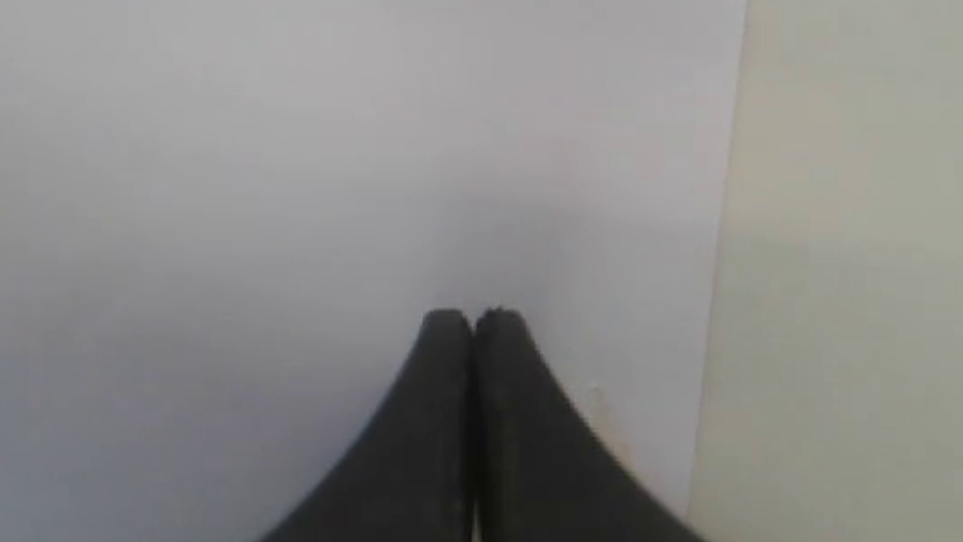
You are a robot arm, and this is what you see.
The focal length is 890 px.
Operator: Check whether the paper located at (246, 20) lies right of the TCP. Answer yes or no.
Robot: No
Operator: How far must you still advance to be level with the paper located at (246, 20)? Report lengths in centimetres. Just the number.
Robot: 4.6
